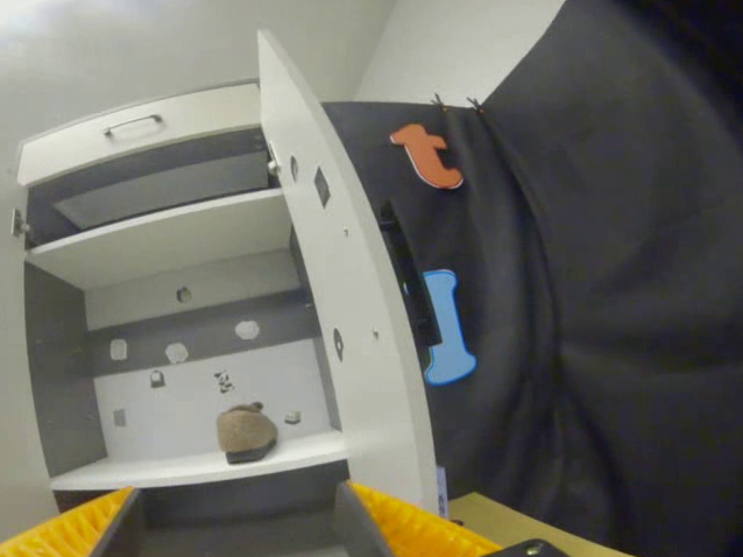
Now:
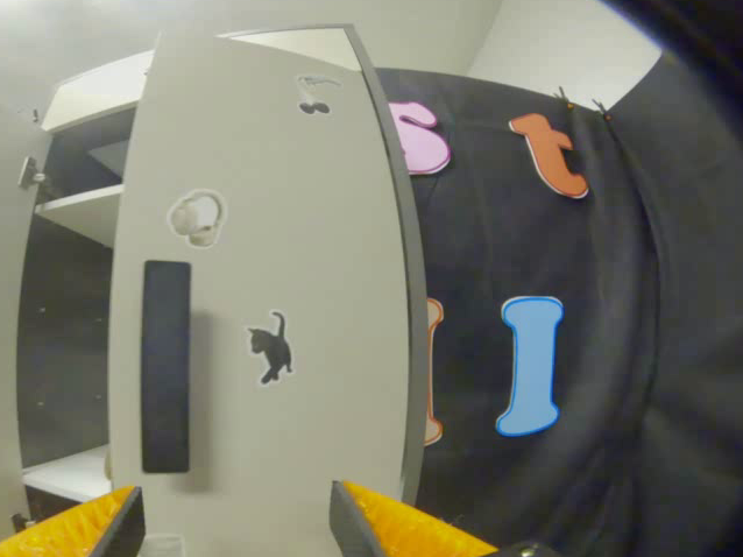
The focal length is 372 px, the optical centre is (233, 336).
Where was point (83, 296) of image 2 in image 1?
[66, 328]
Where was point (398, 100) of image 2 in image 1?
hidden
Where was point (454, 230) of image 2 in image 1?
hidden
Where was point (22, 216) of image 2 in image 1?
[17, 260]
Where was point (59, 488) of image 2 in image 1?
[90, 484]
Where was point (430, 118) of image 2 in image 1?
hidden
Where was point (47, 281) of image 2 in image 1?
[40, 315]
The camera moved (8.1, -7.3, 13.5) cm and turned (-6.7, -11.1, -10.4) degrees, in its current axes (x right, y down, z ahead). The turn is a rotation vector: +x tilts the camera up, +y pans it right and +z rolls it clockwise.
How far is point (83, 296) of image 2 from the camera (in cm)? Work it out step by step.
In image 1: (66, 328)
Lens distortion: too large to triangulate
Estimated depth: about 61.8 cm
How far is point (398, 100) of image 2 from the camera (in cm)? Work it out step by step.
In image 1: hidden, so can't triangulate
Estimated depth: about 64.2 cm
